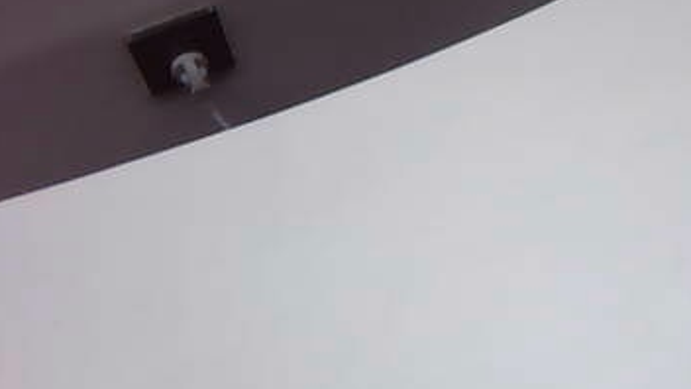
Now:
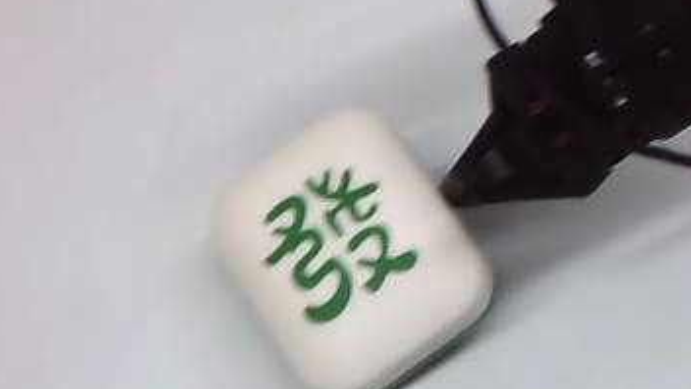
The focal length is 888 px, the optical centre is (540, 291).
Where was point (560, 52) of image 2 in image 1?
moved
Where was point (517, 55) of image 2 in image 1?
moved
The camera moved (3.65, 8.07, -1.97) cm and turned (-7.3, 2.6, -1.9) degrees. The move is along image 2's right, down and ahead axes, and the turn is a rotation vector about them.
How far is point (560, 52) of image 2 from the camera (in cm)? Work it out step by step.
In image 1: it moved, so can't triangulate
Depth by eye ≈ 30.7 cm
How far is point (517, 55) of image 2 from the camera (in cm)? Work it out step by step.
In image 1: it moved, so can't triangulate
Depth by eye ≈ 31.3 cm
